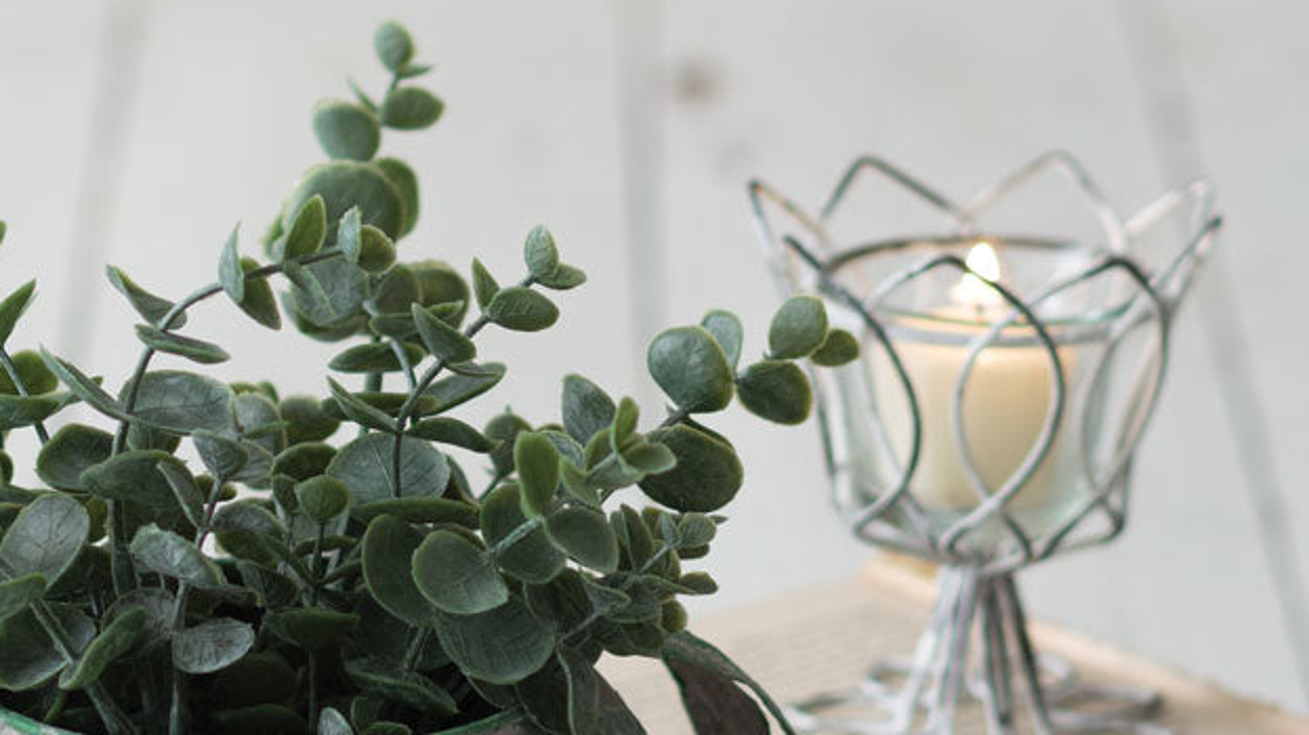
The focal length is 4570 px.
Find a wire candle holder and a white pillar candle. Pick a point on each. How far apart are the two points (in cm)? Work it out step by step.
Wire candle holder: pixel (988, 448), depth: about 112.6 cm
White pillar candle: pixel (982, 402), depth: about 112.3 cm
Difference in the image plane: about 1.1 cm
Depth difference = 112.6 - 112.3 = 0.3 cm
Straight-line distance = sqrt(difference in the image plane^2 + depth difference^2) = sqrt(1.1^2 + 0.3^2) = 1.1 cm
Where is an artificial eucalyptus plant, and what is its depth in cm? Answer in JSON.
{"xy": [305, 494], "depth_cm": 94.5}
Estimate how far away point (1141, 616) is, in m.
1.411
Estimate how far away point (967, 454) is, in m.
1.114
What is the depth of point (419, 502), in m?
0.941
